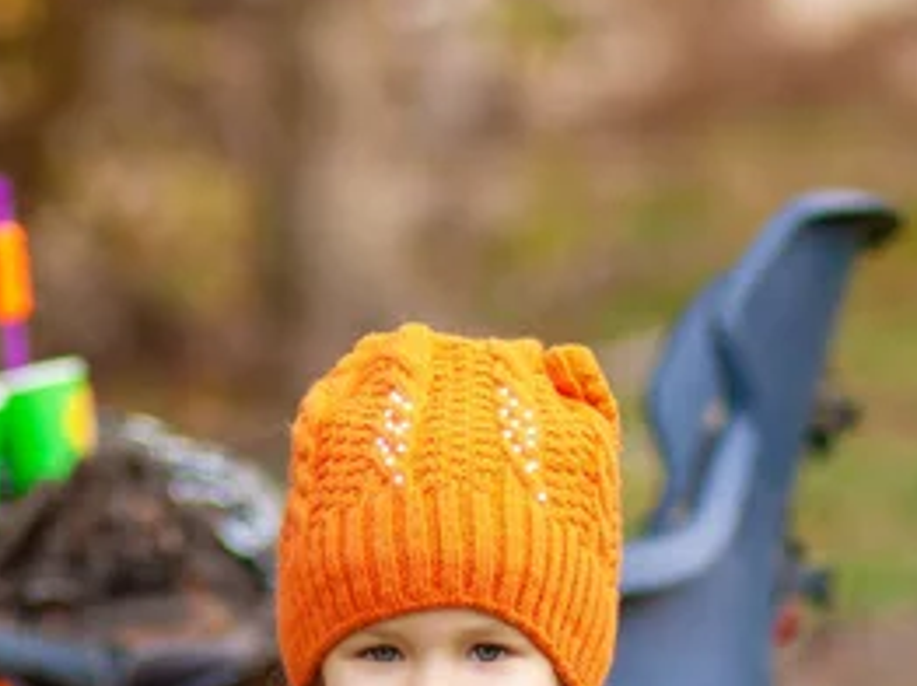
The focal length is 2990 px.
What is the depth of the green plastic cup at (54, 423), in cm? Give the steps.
Edges: (51, 358), (50, 482)
True size: about 15.0 cm
Apparent size = sqrt((51 - 50)^2 + (482 - 358)^2) = 124 px
Depth = focal length * true size / apparent size = 2990 * 15.0 / 124 = 361.7 cm
